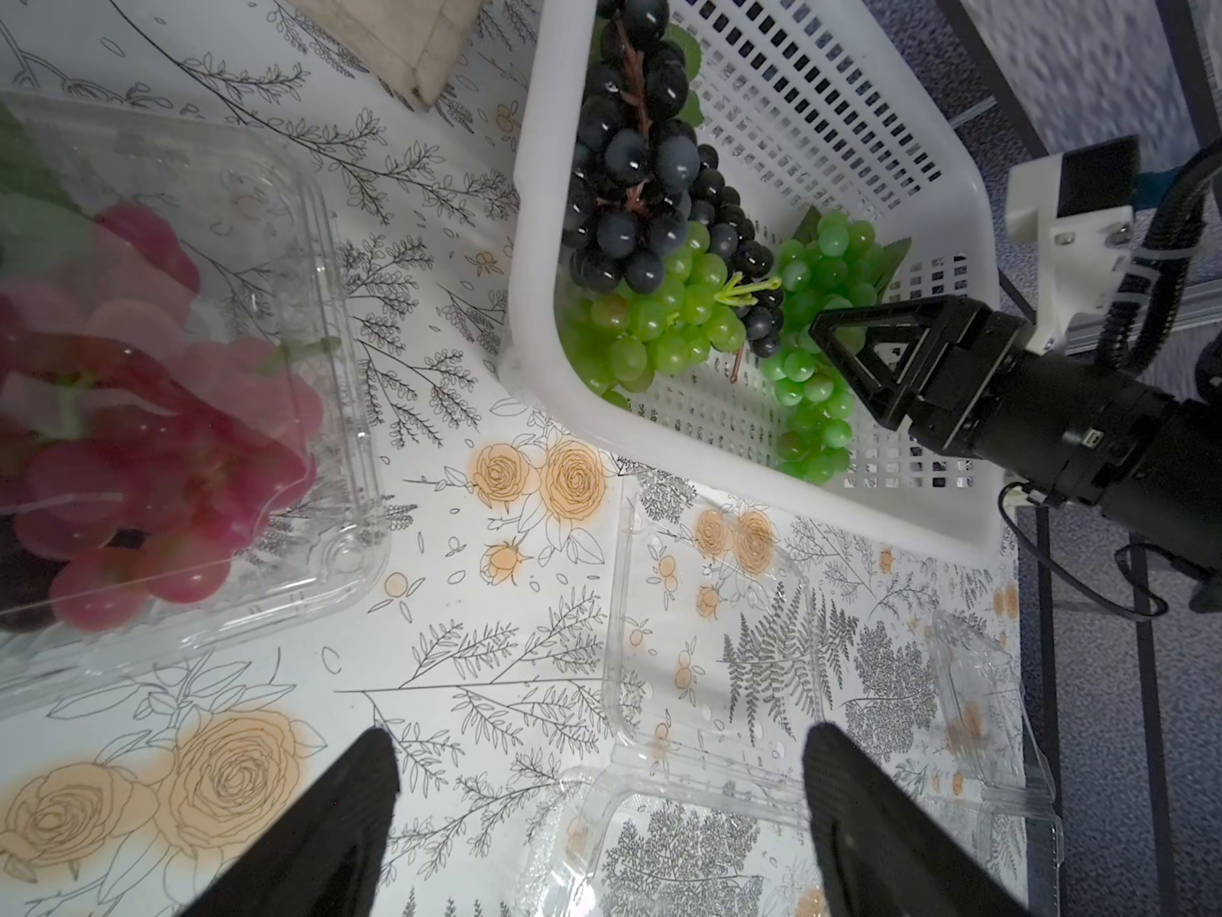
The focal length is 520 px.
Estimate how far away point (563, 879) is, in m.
0.243
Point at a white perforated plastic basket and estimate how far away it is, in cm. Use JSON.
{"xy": [827, 128], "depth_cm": 32.6}
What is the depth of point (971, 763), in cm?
49.5
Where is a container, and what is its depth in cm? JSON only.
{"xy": [79, 403], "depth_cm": 11.3}
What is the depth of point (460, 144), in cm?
24.9
